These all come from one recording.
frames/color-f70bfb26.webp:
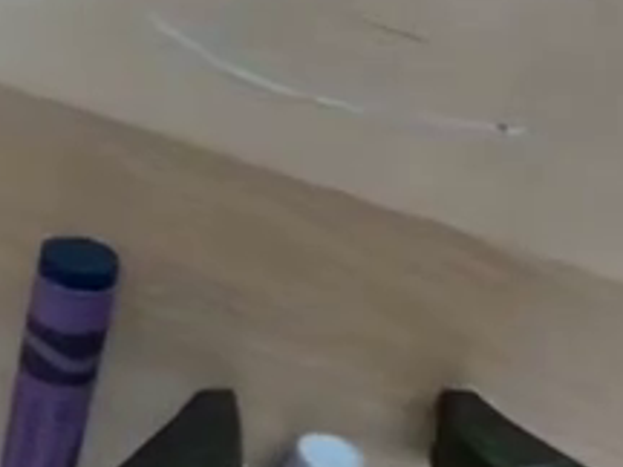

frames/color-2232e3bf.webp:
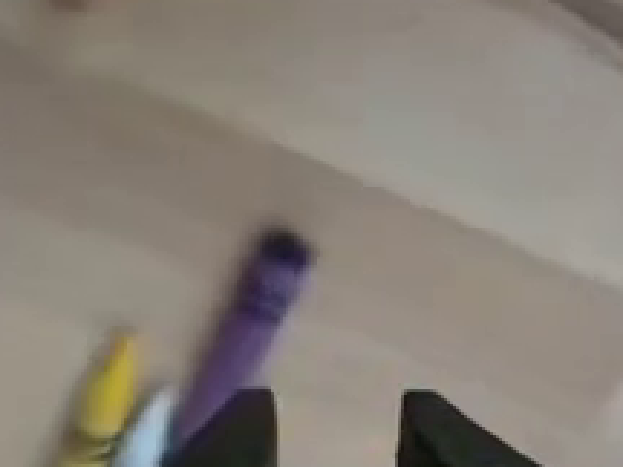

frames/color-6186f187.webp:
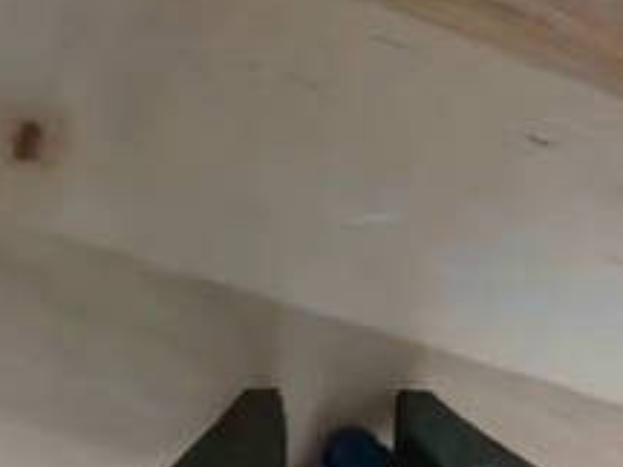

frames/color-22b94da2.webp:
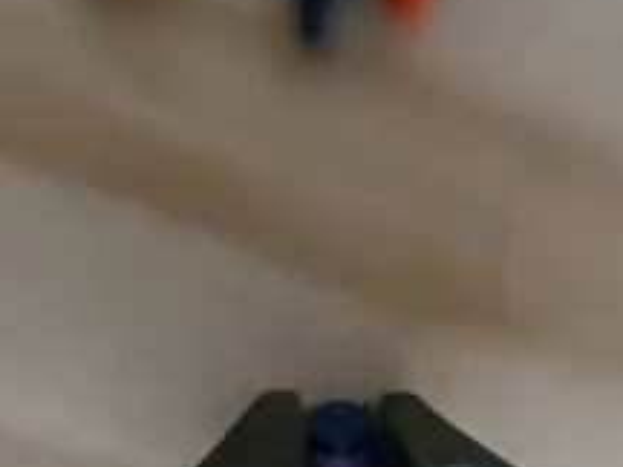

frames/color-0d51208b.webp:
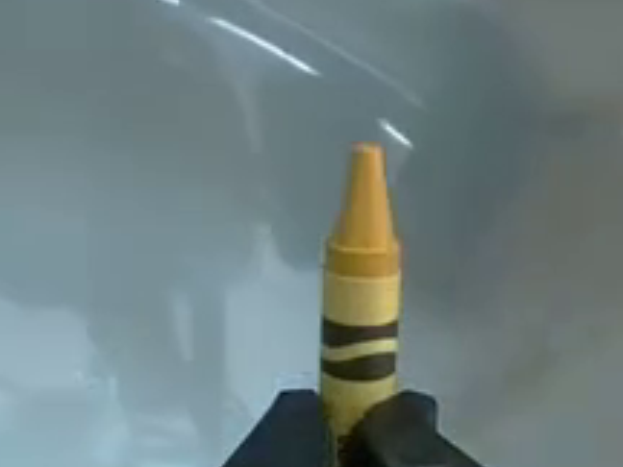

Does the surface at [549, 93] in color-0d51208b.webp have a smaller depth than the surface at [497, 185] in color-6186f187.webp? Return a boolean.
false
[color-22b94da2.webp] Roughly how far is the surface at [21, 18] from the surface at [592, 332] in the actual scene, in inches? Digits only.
2.8
